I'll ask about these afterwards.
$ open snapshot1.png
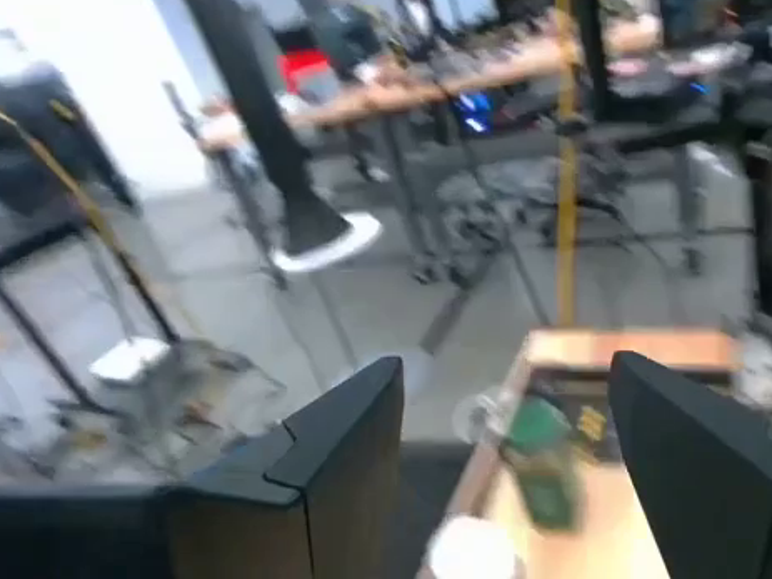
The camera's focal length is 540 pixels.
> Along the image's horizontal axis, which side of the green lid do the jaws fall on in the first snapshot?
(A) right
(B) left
B
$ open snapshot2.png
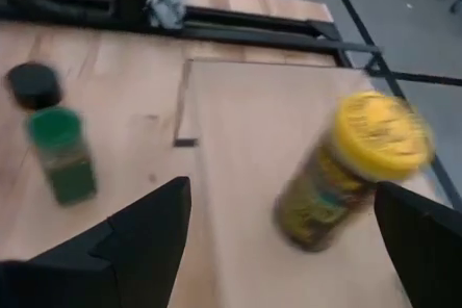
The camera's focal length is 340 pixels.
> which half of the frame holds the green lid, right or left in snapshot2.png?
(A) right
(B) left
B
